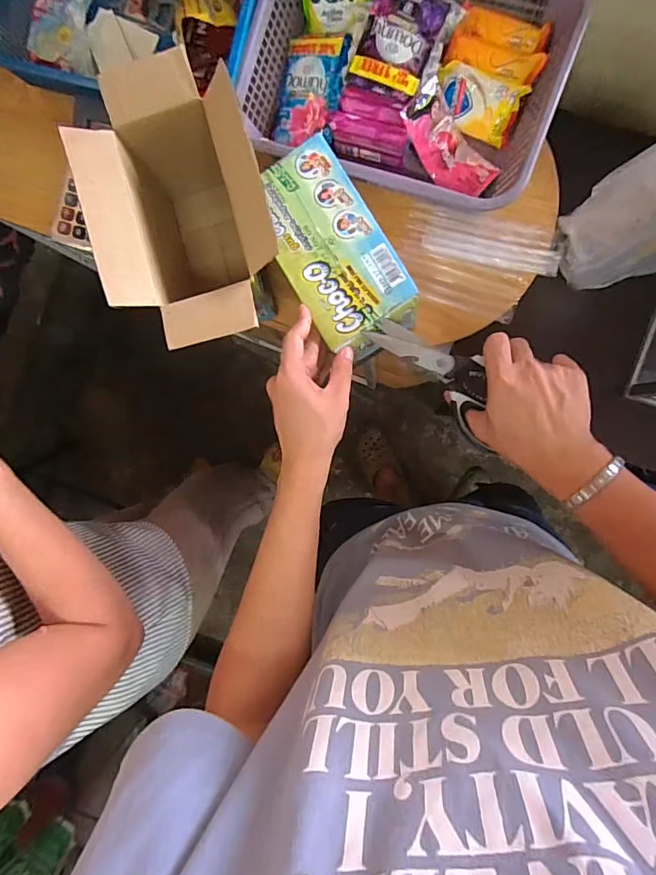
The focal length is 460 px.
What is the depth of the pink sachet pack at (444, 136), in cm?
55.1
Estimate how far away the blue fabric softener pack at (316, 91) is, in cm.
56.2
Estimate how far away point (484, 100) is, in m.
0.532
